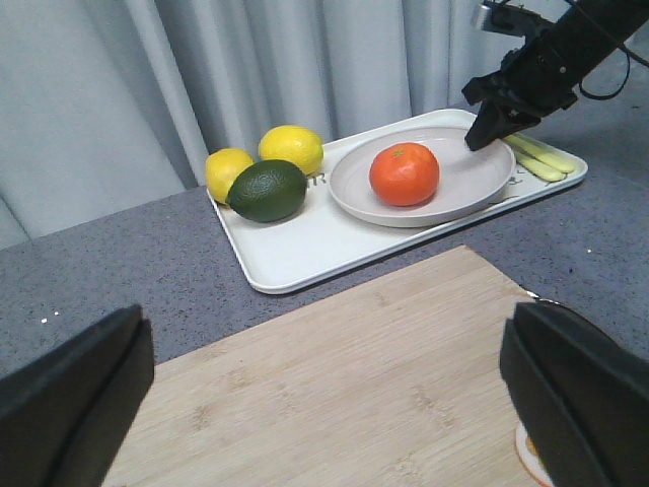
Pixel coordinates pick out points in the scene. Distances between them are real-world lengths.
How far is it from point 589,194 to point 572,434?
0.481m

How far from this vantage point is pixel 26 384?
6.5 cm

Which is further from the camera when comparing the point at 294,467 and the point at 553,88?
the point at 553,88

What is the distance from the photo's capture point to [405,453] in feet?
0.938

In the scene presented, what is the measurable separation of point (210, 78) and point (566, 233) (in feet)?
1.471

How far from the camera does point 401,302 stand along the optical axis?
390 mm

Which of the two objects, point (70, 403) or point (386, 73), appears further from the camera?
point (386, 73)

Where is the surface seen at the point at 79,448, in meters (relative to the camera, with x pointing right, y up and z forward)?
(-0.036, -0.033, 0.073)

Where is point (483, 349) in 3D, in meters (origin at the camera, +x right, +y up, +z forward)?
(0.107, -0.087, 0.340)

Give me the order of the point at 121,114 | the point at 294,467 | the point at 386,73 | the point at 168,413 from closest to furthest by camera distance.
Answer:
the point at 294,467, the point at 168,413, the point at 121,114, the point at 386,73

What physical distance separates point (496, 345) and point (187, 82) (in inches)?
18.67

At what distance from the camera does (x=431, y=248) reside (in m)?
0.463

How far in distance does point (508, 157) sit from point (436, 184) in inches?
3.57

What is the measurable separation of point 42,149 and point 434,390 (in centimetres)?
49.6

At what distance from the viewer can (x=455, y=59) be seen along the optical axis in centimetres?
74.5

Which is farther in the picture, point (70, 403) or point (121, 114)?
point (121, 114)

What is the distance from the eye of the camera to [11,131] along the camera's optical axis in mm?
545

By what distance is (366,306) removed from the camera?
1.288 ft

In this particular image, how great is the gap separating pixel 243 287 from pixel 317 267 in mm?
71

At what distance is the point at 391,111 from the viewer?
2.423 ft

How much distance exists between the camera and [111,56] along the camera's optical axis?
0.555m

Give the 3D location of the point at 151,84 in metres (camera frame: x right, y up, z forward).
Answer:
(-0.208, 0.163, 0.598)

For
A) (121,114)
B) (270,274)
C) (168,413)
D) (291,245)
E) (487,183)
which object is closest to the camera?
(168,413)
